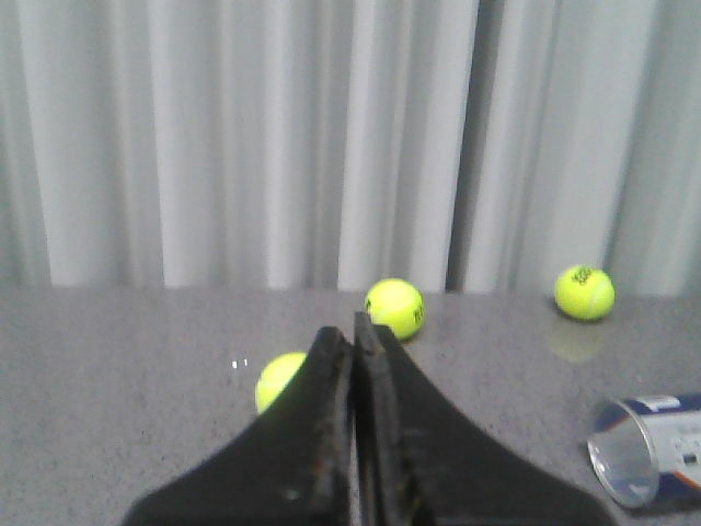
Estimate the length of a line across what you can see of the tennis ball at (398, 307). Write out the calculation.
Real size ≈ 6.9 cm
Edges: (369, 289), (422, 322)
Size in the image = √((422 − 369)² + (322 − 289)²) = 62 px
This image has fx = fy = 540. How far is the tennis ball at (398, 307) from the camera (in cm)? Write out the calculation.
Distance = focal length × real size / size in the image = 540 × 6.9 / 62 = 60.1 cm
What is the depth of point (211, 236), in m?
0.713
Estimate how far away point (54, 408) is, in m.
0.483
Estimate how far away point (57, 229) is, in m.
0.668
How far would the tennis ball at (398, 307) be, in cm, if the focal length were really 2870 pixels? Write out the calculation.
Distance = focal length × real size / size in the image = 2870 × 6.9 / 62 = 319.4 cm
